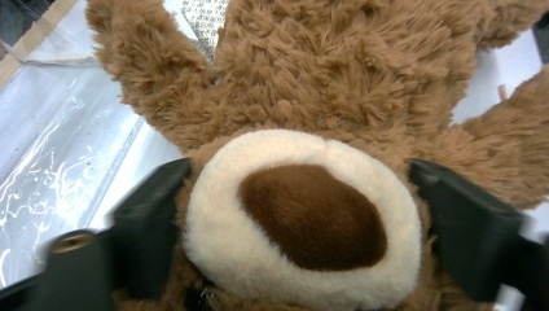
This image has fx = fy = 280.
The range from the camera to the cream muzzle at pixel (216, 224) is seven centimetres.
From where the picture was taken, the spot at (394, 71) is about ten centimetres away.
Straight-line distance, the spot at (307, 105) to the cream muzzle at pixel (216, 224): seven centimetres.
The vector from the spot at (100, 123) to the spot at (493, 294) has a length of twenty-nine centimetres.
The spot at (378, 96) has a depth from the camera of ten centimetres.
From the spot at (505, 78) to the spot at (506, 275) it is twenty centimetres.
